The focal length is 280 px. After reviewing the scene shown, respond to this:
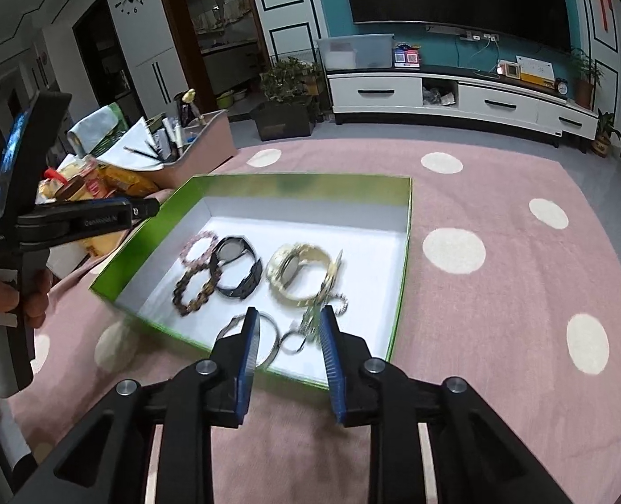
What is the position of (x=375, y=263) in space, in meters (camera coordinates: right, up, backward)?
(0.066, -0.012, -0.273)

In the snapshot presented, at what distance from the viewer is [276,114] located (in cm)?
163.1

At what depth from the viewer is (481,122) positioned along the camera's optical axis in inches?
55.16

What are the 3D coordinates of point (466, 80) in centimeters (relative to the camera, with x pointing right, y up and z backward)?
(97.6, 102.6, -123.1)

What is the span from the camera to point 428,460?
136 mm

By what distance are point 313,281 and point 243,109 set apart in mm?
3005

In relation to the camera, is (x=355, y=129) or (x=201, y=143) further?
(x=355, y=129)

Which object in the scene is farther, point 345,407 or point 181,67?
point 181,67

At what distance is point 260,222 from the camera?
352 mm

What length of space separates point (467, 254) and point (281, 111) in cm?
166.2

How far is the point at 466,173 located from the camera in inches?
14.40

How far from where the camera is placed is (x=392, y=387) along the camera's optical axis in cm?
7.0

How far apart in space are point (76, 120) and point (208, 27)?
91.30 inches

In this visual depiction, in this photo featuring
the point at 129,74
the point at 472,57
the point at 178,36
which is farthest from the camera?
the point at 129,74

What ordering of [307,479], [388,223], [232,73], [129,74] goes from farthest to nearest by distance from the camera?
[232,73]
[129,74]
[388,223]
[307,479]

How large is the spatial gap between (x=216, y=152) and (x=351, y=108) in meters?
1.433

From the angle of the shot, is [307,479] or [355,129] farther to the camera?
[355,129]

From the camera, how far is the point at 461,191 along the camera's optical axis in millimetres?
337

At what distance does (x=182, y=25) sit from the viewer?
1712 mm

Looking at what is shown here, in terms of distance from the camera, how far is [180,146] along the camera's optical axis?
1.472 ft

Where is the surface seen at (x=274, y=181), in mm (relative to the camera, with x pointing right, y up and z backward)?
(-40, 80, -302)

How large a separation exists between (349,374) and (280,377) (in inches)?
2.89

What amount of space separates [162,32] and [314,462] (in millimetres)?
3030
